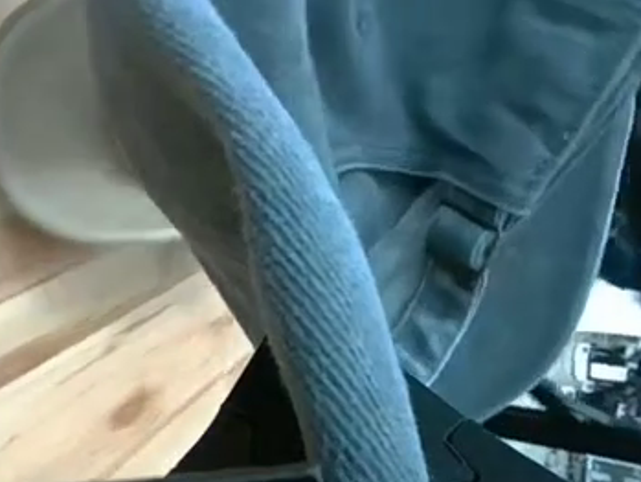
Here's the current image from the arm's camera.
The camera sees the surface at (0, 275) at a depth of 31.3cm.
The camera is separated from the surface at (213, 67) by 8.5cm.
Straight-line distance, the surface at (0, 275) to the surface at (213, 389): 20.7cm.
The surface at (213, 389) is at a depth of 47.2cm.
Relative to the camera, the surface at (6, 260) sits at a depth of 31.5cm.
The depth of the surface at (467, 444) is 6.9cm.
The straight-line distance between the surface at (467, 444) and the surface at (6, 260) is 31.0cm.
